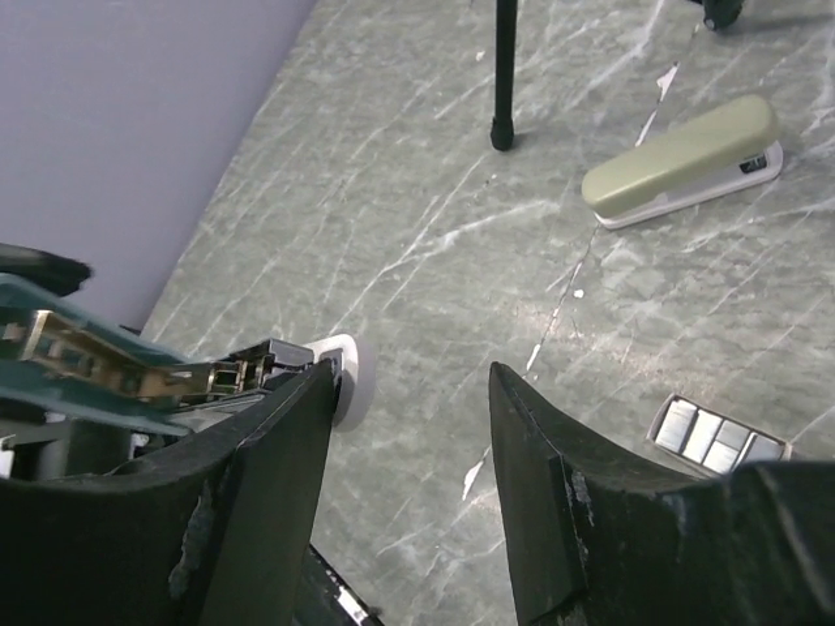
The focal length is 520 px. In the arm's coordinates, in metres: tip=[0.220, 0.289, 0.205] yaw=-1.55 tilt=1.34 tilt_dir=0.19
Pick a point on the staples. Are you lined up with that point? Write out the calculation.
Staples: pixel (705, 428)
Spot straight below the gripper: (613, 452)
Gap right in the image ≈ 0.051 m
Gap up in the image ≈ 0.007 m
Image right, in the arm's axes = (cos(yaw), sin(yaw)) = (cos(-1.55), sin(-1.55)) = (0.021, -1.000)
Image up, in the arm's axes = (-sin(yaw), cos(yaw)) = (1.000, 0.021)
Move = gap right × image right + gap up × image up = 0.051 × (0.021, -1.000) + 0.007 × (1.000, 0.021) = (0.008, -0.051) m
Goal = tip + move = (0.220, 0.289) + (0.008, -0.051) = (0.228, 0.238) m
Length of the move = √(0.008² + (-0.051)²) = 0.052 m
Lined up (within 0.02 m)? 0.052 ≥ 0.02, so no
